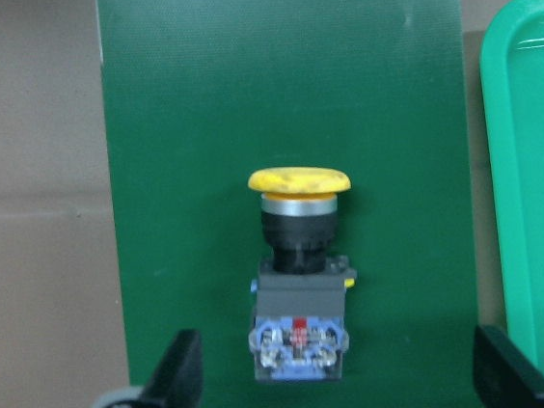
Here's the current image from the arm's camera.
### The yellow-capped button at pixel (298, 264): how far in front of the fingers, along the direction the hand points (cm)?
About 0.8 centimeters, forward only.

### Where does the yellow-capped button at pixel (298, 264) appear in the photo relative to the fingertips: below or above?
The yellow-capped button at pixel (298, 264) appears above the fingertips in the photo.

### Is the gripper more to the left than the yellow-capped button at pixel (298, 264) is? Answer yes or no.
No.

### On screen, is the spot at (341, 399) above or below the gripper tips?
The spot at (341, 399) appears below the gripper tips in the image.

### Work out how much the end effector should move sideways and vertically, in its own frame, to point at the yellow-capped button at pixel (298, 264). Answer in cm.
Go 1.3 centimeters to the left and 2.6 centimeters up.

